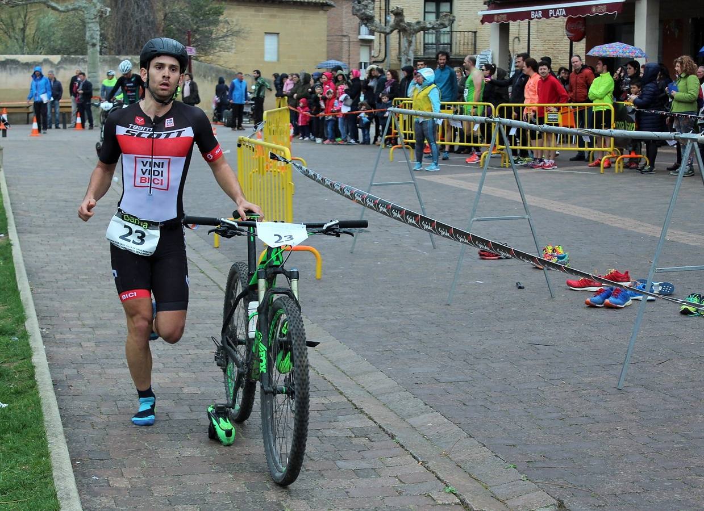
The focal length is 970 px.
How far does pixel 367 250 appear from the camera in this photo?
34.6ft

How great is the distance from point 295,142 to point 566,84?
8.25 metres

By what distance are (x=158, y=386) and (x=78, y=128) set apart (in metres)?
28.5

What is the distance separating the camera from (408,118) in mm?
19609

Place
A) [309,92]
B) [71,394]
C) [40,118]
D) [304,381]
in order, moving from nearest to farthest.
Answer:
1. [304,381]
2. [71,394]
3. [309,92]
4. [40,118]

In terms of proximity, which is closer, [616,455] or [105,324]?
[616,455]

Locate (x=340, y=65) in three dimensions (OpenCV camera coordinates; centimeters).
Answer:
(-54, -857, 4375)

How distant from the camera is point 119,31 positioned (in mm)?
41719

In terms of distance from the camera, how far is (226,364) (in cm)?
528

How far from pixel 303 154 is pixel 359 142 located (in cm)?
366

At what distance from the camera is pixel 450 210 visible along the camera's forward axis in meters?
12.8

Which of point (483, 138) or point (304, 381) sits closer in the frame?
point (304, 381)

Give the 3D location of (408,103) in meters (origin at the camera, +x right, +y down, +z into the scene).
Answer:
(1.12, -3.03, 19.41)

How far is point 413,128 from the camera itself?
18.6m

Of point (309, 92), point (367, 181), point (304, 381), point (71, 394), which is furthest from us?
point (309, 92)

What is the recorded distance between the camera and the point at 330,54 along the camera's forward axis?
62969mm

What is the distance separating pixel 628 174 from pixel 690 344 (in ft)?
33.5

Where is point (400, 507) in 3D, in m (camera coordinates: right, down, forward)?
(0.21, 1.10, 4.23)

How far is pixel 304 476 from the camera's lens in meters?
4.59

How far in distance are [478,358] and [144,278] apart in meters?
2.52

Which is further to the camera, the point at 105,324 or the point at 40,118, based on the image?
the point at 40,118

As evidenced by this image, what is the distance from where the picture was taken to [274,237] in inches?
171

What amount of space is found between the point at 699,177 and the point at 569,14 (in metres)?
8.97
